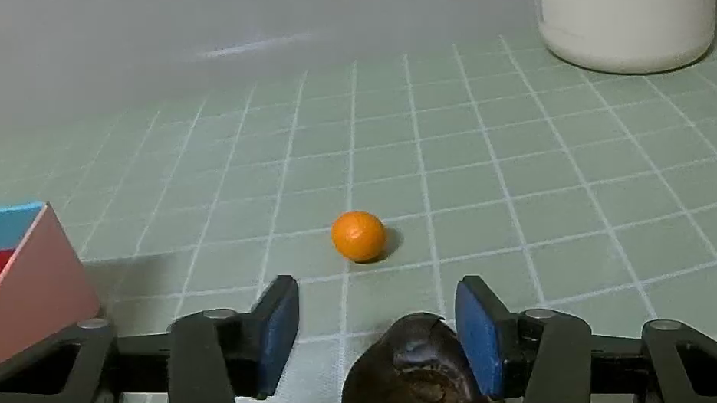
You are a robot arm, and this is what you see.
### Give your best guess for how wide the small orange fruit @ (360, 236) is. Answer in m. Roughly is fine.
0.02 metres.

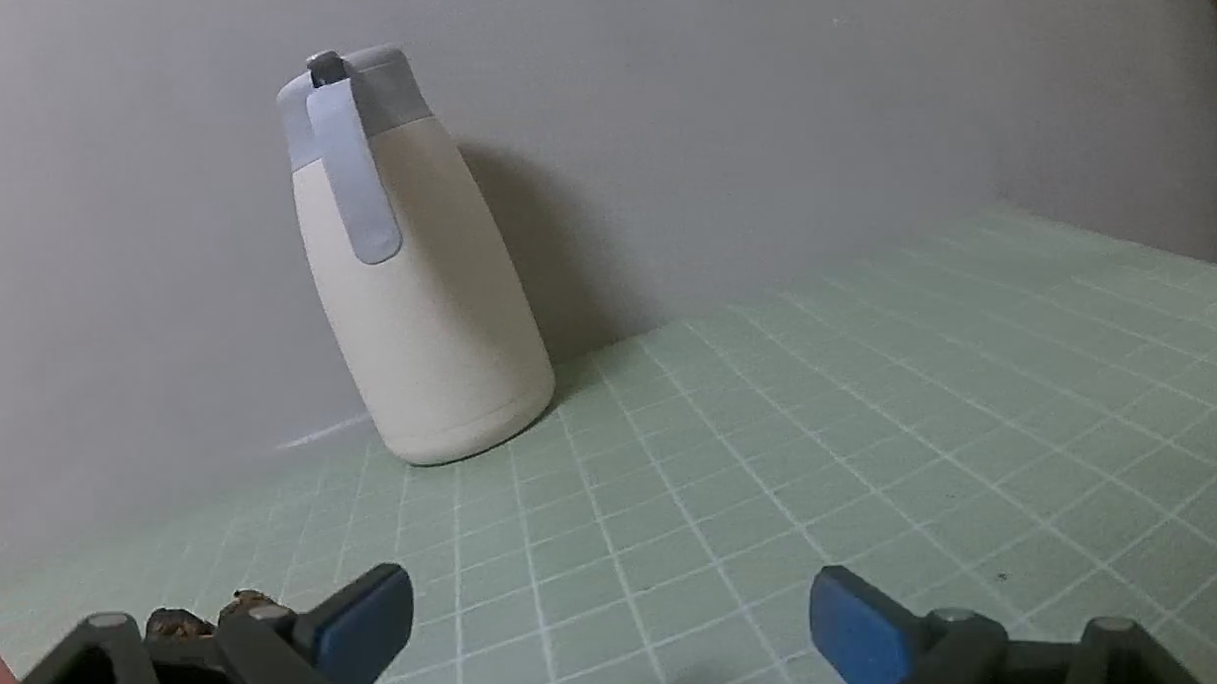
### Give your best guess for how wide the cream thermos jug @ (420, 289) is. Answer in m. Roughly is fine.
0.12 metres.

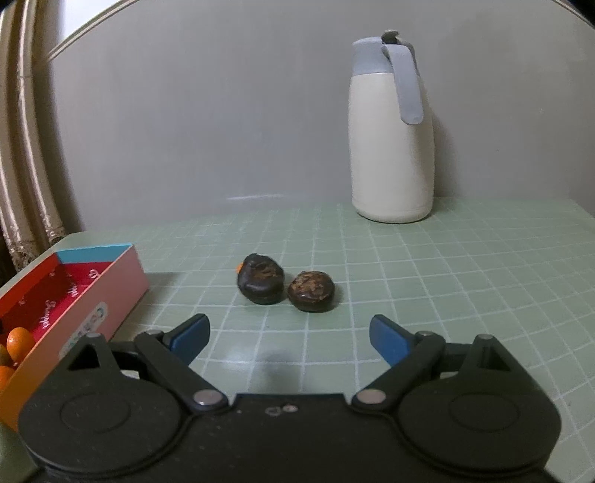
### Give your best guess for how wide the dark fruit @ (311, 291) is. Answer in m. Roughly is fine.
0.04 metres.

